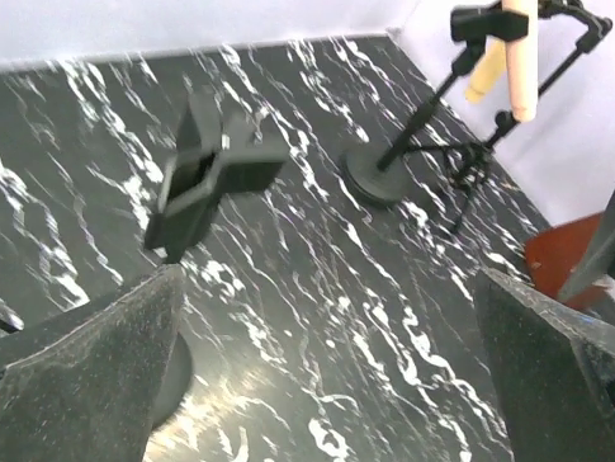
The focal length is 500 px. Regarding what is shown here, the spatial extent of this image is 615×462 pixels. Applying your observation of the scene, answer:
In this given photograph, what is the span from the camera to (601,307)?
2.495ft

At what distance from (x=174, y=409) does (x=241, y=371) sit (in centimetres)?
7.4

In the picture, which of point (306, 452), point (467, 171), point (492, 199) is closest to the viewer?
point (306, 452)

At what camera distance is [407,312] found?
23.76 inches

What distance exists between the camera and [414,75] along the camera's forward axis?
914mm

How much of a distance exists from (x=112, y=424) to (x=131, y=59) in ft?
2.08

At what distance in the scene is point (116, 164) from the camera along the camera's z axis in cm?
55.6

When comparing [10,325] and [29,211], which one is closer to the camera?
[10,325]

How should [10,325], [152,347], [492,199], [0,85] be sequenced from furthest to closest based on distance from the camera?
[492,199] > [0,85] > [10,325] > [152,347]

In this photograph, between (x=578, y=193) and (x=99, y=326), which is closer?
(x=99, y=326)

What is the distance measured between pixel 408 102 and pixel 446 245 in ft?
0.96

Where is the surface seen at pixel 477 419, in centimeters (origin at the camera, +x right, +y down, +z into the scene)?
(19.4, 21.5, 56.0)

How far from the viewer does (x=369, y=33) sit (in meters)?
0.93

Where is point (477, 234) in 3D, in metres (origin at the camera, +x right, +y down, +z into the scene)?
(0.257, 0.005, 0.736)

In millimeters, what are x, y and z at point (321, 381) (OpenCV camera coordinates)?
(15, 154, 512)

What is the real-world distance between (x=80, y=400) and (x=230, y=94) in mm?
636

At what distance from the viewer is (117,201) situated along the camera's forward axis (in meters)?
0.53

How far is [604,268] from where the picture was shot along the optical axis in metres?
0.45

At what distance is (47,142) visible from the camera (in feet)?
1.76

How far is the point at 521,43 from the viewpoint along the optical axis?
0.51 m

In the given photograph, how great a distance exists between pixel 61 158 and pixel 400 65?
0.62 metres

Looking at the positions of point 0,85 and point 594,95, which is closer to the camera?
point 0,85

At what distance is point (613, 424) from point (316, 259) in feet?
1.71
